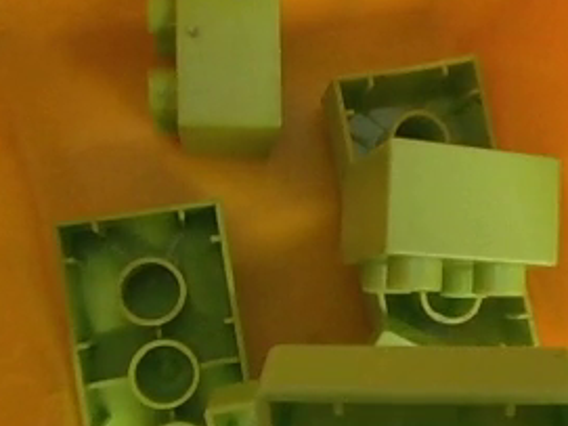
delta depth the spot at pixel column 451, row 198 vs the spot at pixel column 332, row 414? Roughly is fine. Don't use digits.
six centimetres
delta depth the spot at pixel column 74, row 110 vs the spot at pixel column 3, row 322? Roughly is fine. Don't use digits.
five centimetres
I want to know how far the spot at pixel column 409, row 34 is from the camera. Roughly is fine. Don't use digits.
nineteen centimetres
What is the distance between the camera and the spot at pixel column 59, row 189? Roughly is fine. Don't use digits.
eighteen centimetres
